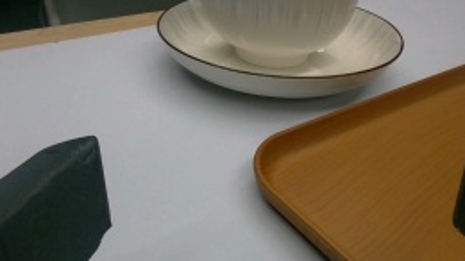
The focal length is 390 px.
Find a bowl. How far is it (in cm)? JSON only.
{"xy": [278, 2], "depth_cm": 22.7}
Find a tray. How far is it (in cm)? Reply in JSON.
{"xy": [360, 170], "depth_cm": 20.4}
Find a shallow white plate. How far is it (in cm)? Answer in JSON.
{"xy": [349, 63], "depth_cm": 30.5}
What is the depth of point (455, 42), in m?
0.380
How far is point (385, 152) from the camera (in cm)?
21.9
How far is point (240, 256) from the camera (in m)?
0.158
